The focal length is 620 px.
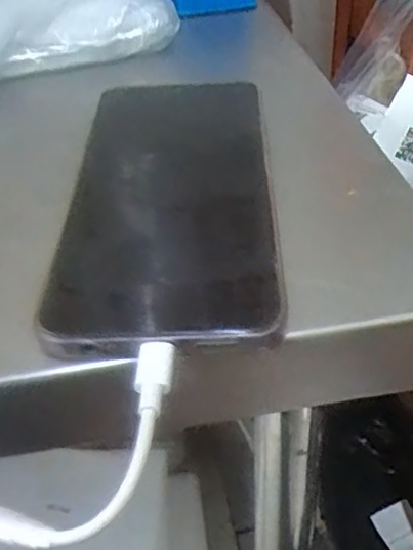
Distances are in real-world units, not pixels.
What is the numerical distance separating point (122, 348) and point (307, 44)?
2.859 ft

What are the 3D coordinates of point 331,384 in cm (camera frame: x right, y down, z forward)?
(4.4, 3.9, 22.1)

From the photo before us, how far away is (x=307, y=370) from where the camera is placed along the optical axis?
21.4 centimetres

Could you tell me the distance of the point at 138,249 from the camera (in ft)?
0.853

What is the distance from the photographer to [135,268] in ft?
0.857

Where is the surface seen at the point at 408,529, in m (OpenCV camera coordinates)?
(0.286, 0.361, 0.883)

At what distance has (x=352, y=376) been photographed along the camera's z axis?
0.723 feet

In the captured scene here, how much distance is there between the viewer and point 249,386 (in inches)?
8.26

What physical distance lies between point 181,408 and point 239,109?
15.7cm

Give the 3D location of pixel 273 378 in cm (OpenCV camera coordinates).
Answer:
(2.2, 3.5, 21.1)

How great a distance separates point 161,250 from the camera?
0.267 meters

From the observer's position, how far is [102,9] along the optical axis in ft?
1.243

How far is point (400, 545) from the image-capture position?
0.868m

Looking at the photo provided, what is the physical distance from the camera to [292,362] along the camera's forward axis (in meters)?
0.209
